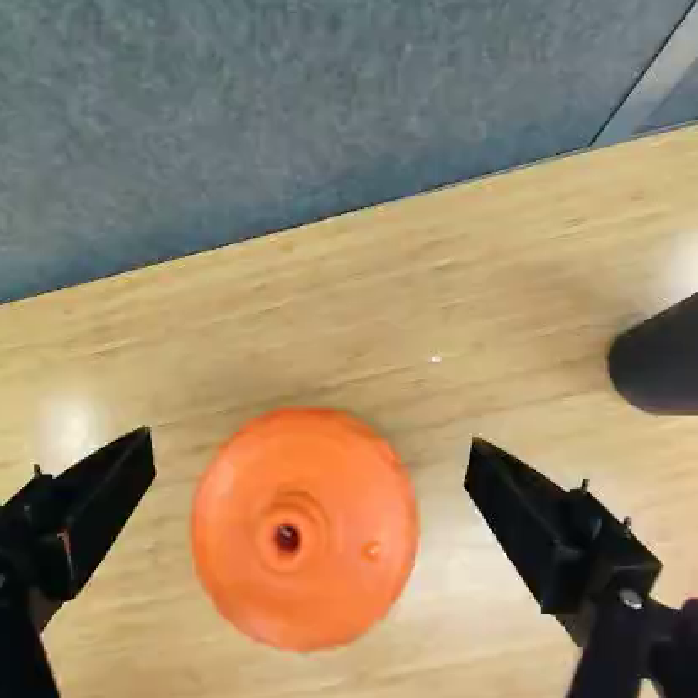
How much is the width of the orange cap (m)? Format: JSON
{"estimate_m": 0.068}
